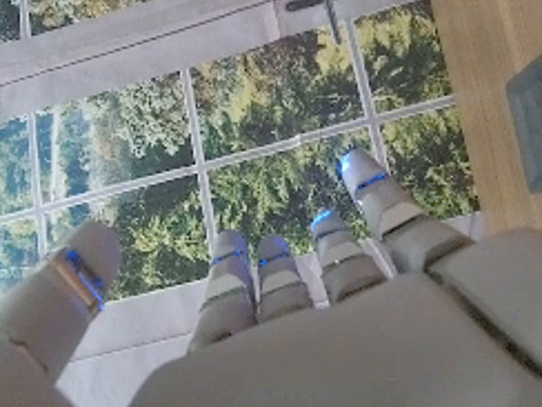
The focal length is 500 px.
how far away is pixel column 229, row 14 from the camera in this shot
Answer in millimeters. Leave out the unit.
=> 604
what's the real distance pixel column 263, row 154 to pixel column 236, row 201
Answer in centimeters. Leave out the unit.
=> 5.7
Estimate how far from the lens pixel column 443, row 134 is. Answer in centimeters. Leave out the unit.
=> 54.3
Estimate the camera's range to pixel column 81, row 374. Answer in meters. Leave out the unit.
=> 0.543
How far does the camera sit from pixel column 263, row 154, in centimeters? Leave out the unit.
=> 56.5
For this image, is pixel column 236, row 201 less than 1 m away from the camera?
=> Yes.
